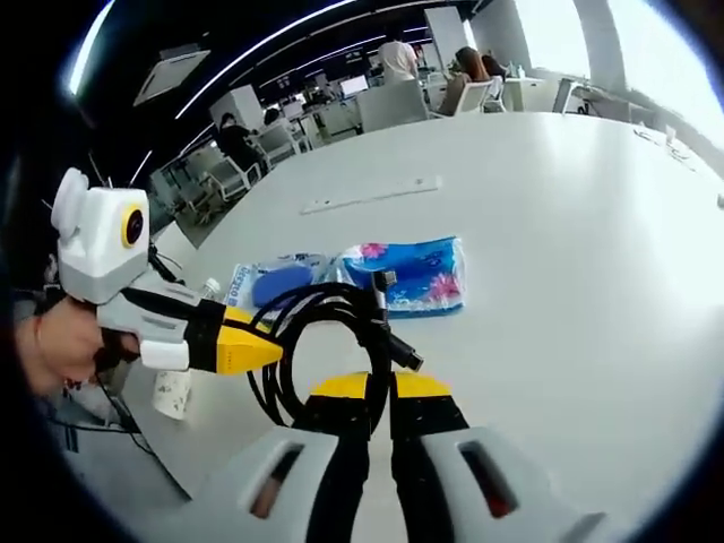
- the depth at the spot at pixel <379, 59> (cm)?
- Roughly 182.0 cm.
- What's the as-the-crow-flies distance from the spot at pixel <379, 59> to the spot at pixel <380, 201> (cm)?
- Roughly 247.5 cm.
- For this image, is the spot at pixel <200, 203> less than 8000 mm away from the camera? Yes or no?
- Yes.
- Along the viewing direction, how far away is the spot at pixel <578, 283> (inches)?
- Roughly 7.5 in.
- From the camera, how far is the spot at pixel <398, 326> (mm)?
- Roughly 237 mm.
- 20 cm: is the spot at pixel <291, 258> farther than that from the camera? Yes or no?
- Yes.
